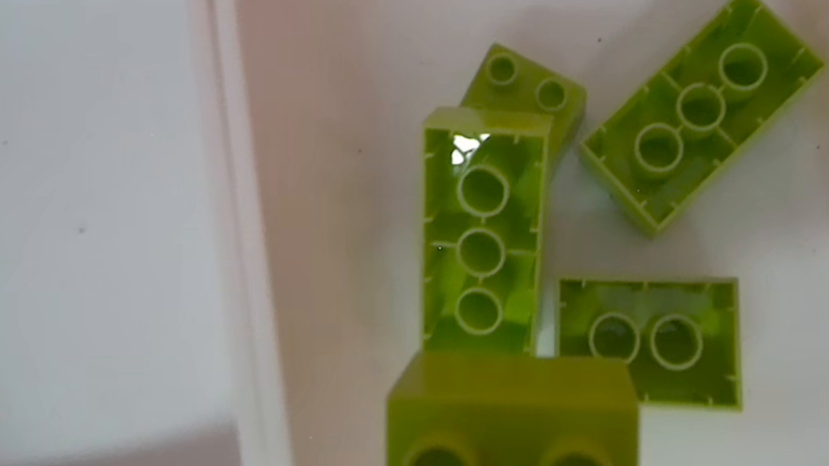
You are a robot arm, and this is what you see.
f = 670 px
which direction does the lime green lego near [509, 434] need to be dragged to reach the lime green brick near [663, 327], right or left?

right

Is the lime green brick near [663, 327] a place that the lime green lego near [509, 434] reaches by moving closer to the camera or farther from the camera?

farther

